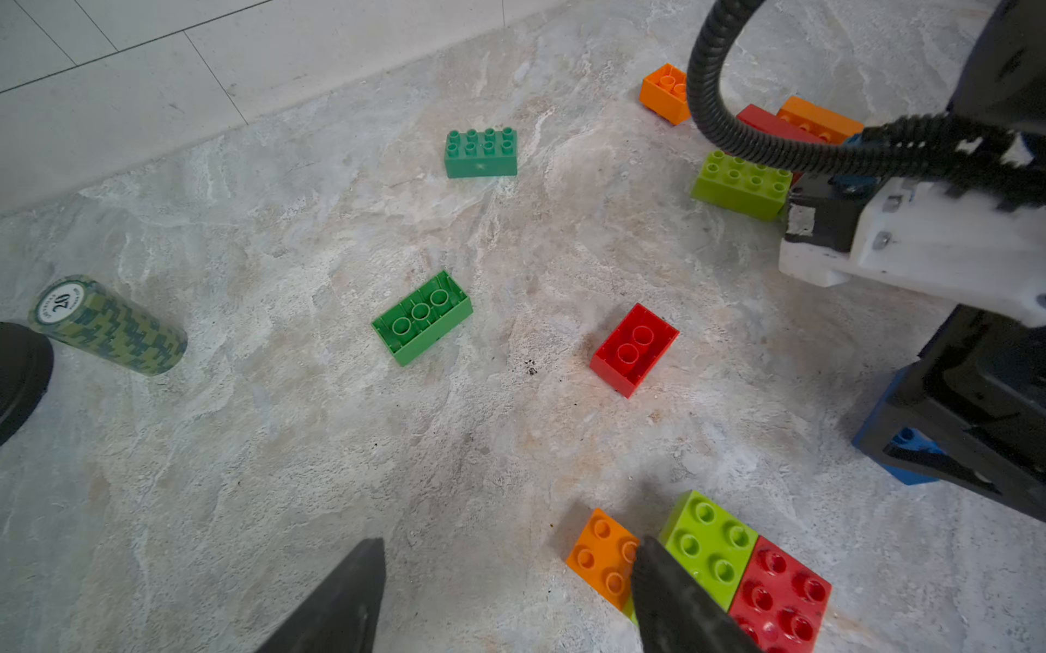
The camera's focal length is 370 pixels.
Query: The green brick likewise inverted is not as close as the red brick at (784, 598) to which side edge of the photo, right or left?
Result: right
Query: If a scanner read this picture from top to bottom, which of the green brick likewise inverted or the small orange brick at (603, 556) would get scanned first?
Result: the green brick likewise inverted
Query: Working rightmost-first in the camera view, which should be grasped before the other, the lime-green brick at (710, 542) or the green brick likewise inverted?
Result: the lime-green brick
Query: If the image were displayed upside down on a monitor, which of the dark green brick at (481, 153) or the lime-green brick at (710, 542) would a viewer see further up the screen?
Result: the lime-green brick
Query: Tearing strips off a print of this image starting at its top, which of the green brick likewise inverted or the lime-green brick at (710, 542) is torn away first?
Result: the green brick likewise inverted
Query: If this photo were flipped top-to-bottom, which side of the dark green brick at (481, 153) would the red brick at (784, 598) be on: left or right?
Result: right
